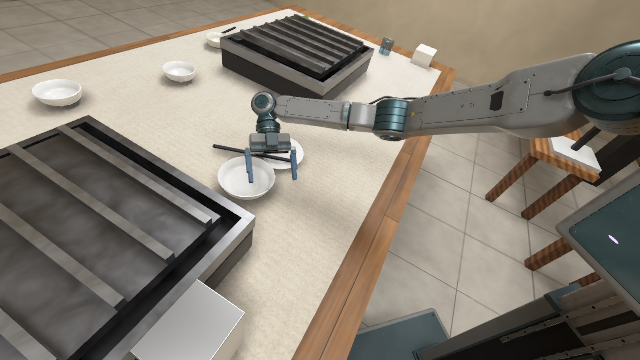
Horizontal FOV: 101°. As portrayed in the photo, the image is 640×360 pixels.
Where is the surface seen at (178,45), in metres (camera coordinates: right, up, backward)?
(-0.685, 0.651, -1.292)

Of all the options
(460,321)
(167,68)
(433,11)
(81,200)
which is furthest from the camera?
(433,11)

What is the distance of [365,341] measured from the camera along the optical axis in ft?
3.49

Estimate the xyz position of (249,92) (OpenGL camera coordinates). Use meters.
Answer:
(-0.302, 0.374, -1.142)

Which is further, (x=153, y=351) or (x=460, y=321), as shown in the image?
(x=460, y=321)

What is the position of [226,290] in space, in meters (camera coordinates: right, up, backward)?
(-0.206, -0.243, -0.588)

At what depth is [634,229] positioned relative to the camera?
326 mm

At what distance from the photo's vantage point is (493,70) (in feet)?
12.19

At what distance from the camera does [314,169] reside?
905mm

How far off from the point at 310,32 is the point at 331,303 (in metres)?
1.28

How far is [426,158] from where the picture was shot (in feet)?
8.04

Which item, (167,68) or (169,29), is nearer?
(167,68)

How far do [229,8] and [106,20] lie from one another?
5.481 feet

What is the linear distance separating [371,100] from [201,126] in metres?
0.80

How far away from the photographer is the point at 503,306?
5.215 ft

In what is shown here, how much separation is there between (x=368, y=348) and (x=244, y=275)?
0.72 meters

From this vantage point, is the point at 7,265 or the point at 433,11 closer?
the point at 7,265

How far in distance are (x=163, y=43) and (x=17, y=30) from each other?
2.50 metres

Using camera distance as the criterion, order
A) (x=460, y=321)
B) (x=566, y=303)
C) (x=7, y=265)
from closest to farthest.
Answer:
(x=7, y=265) < (x=566, y=303) < (x=460, y=321)

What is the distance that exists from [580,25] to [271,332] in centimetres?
452.7

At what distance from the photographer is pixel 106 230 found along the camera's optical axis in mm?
476

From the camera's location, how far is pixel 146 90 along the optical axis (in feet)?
3.30

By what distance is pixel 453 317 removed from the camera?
147.9 centimetres
